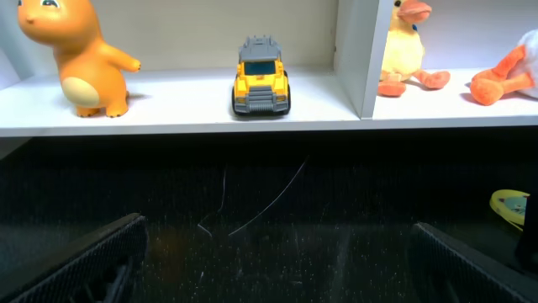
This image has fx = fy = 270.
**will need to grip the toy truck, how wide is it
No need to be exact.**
5 cm

